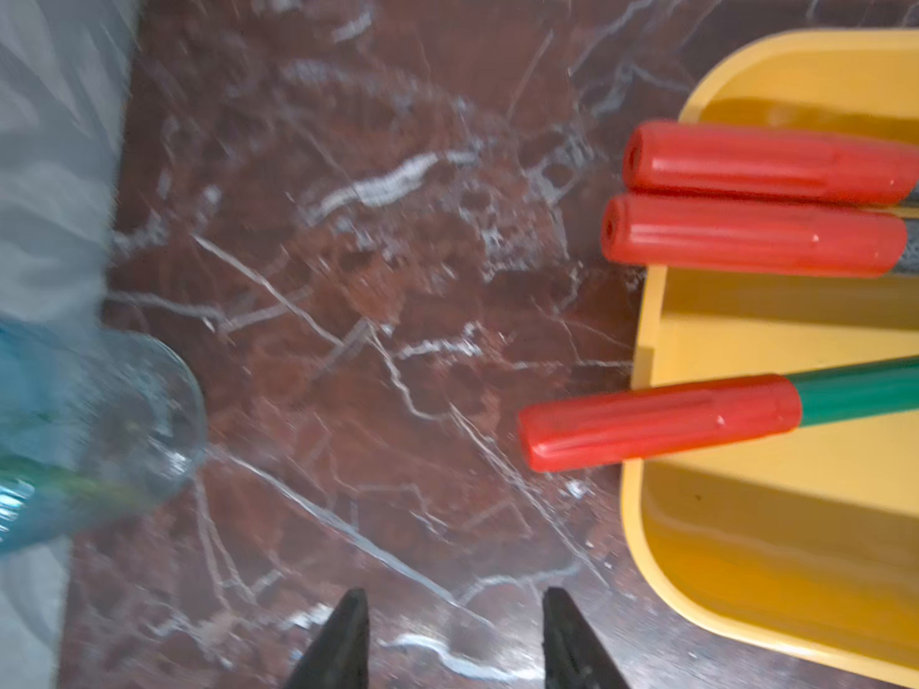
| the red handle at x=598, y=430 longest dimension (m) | 0.111 |
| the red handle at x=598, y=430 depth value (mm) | 160 |
